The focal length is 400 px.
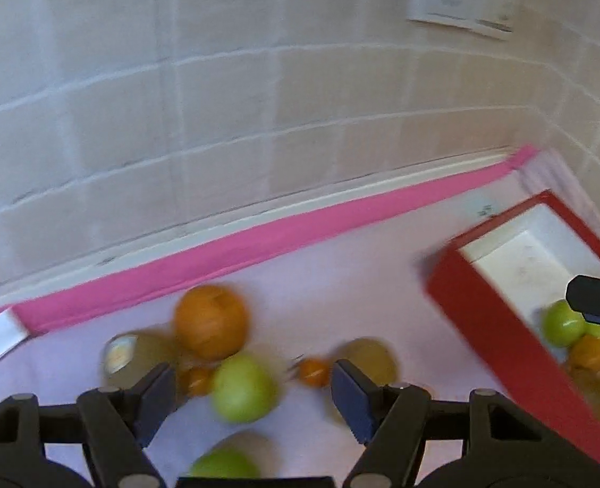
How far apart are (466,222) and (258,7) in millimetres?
323

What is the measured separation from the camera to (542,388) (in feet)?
0.864

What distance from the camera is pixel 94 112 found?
22.7 cm

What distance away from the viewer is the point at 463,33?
343 millimetres

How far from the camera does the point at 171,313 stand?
0.306 metres

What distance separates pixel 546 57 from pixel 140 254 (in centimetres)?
57.9

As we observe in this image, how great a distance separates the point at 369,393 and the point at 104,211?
0.254 metres

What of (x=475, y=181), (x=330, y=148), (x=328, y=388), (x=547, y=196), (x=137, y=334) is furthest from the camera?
(x=475, y=181)

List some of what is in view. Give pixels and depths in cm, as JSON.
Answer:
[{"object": "green apple", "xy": [243, 389], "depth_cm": 24.1}, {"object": "red box", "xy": [513, 360], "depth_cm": 28.8}, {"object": "pale mat", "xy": [306, 264], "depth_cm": 36.1}]

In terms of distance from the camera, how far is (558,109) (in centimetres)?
47.2

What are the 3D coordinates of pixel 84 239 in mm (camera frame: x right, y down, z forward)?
(-172, -6, 287)

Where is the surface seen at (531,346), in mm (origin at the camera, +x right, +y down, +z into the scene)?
(184, 76, 268)

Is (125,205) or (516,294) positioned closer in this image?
(125,205)

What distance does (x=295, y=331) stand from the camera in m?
0.314

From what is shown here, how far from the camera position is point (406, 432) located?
7.6 centimetres

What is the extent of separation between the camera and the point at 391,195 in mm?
428

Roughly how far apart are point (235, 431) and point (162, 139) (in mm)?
215
